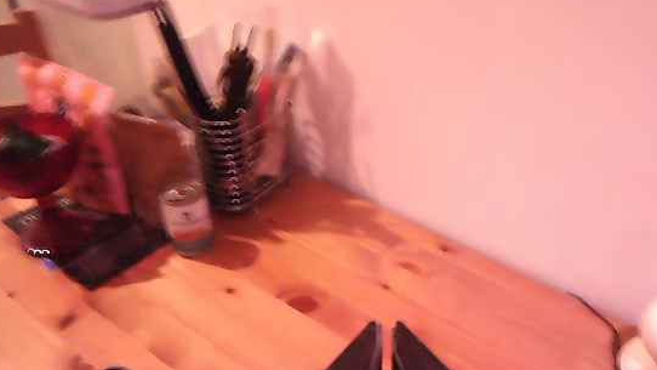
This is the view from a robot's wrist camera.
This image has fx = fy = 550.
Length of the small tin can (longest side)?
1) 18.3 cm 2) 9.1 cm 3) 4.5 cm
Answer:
2
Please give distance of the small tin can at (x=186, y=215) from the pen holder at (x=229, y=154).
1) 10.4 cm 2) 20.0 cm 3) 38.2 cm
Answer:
1
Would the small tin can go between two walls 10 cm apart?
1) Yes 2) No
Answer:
1
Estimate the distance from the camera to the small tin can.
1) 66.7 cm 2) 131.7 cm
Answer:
1
